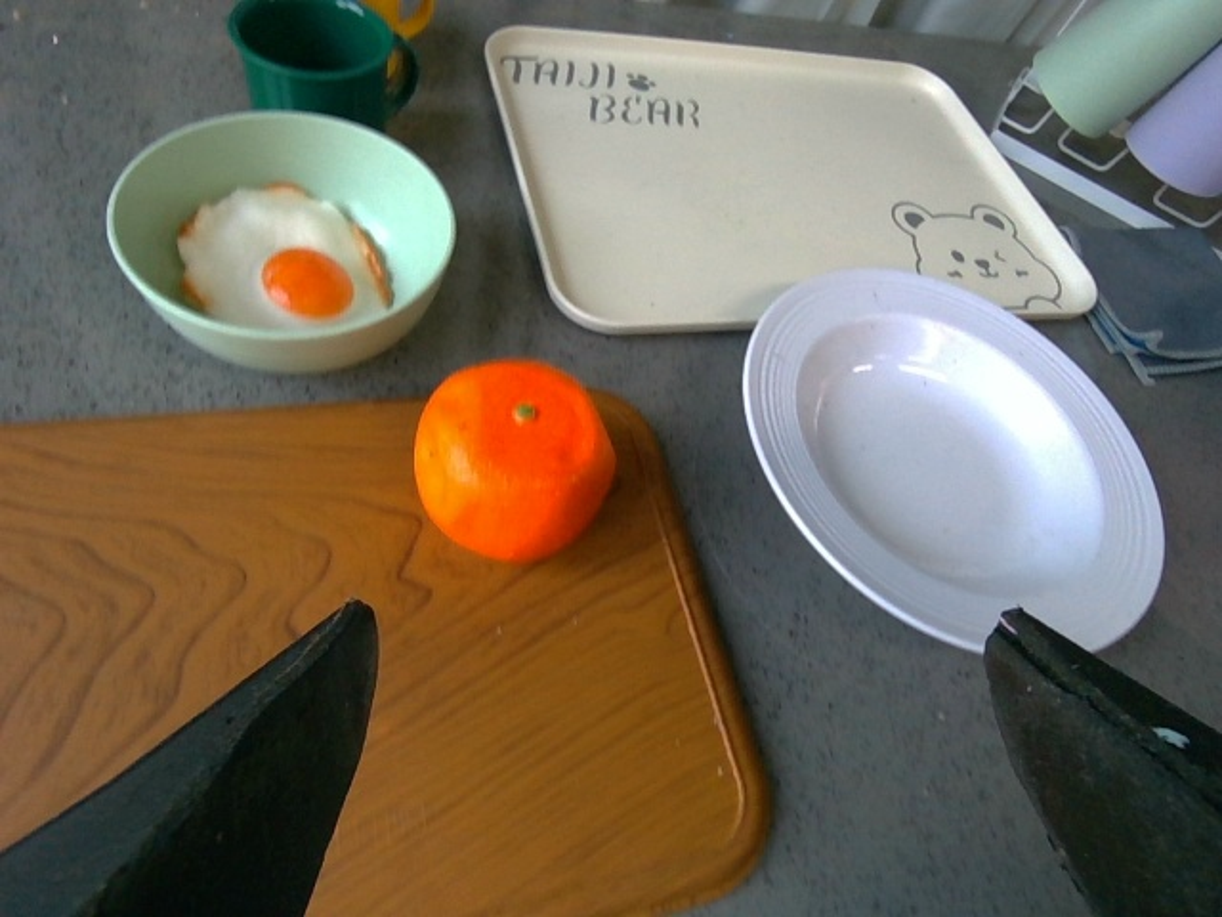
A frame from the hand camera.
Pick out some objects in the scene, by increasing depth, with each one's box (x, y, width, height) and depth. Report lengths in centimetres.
1. orange tangerine: [414, 359, 203, 203]; 25.0 cm
2. brown wooden tray: [0, 395, 768, 522]; 26.1 cm
3. fried egg: [178, 183, 213, 146]; 32.1 cm
4. light green bowl: [107, 111, 347, 262]; 34.6 cm
5. white plate: [743, 269, 422, 382]; 38.4 cm
6. green mug: [229, 0, 189, 130]; 38.4 cm
7. beige bear tray: [485, 27, 611, 305]; 45.5 cm
8. blue-gray cloth: [1065, 227, 157, 157]; 50.4 cm
9. light green cup: [1033, 0, 189, 138]; 50.5 cm

